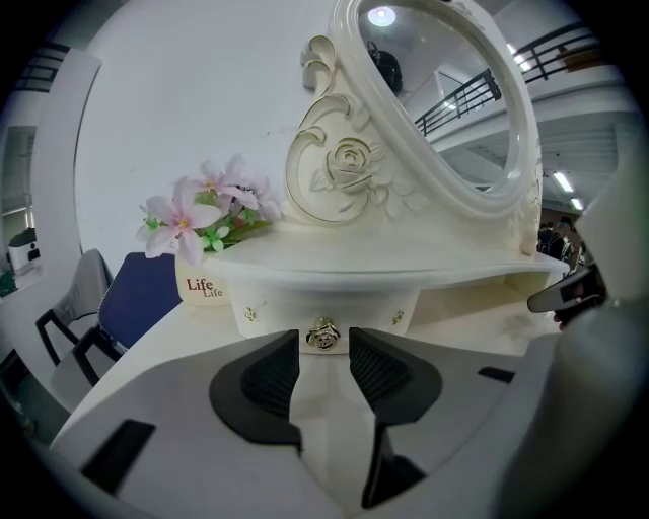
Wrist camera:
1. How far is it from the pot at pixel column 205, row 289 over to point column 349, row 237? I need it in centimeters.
20.2 centimeters
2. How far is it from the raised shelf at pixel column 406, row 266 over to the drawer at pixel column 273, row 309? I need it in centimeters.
10.2 centimeters
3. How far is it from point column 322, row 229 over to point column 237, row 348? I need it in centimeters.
17.2 centimeters
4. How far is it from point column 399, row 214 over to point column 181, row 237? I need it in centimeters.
25.7 centimeters
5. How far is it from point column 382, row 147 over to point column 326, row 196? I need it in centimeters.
10.6 centimeters
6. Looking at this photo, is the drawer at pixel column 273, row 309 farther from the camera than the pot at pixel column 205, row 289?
No
